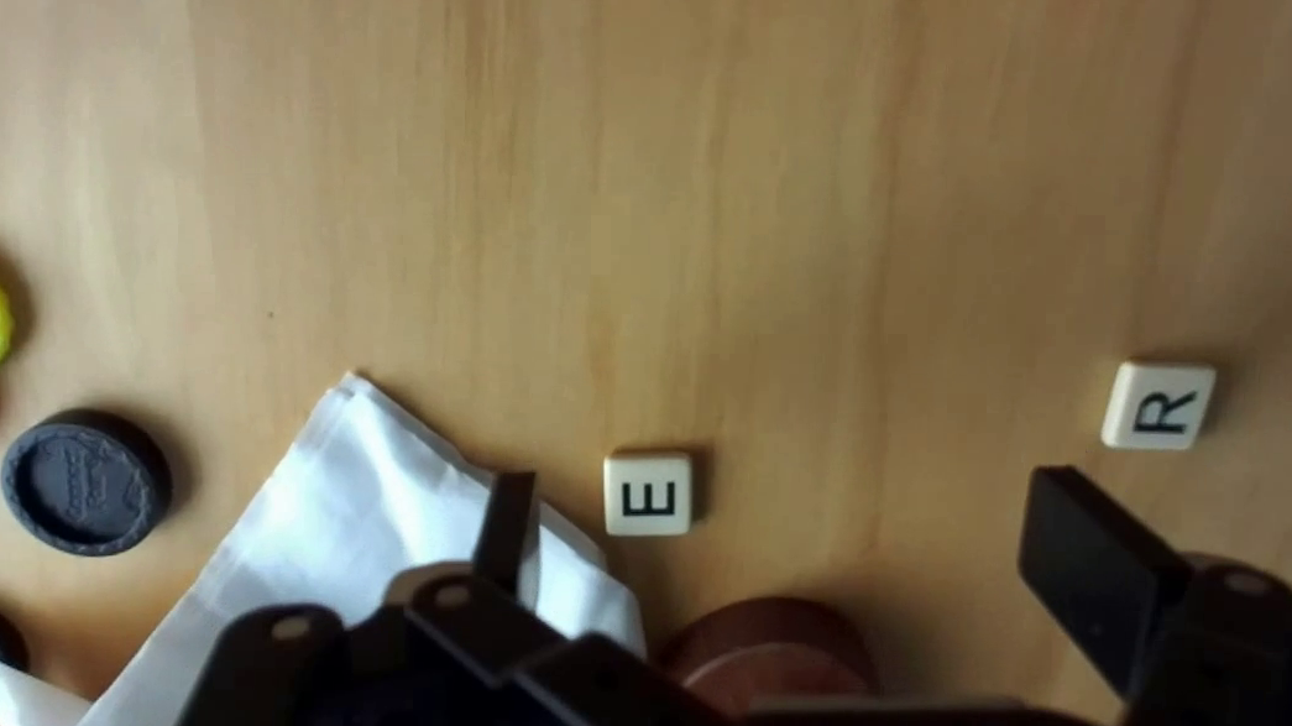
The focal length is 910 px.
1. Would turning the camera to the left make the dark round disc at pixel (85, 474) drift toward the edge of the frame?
no
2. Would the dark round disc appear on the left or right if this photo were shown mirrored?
right
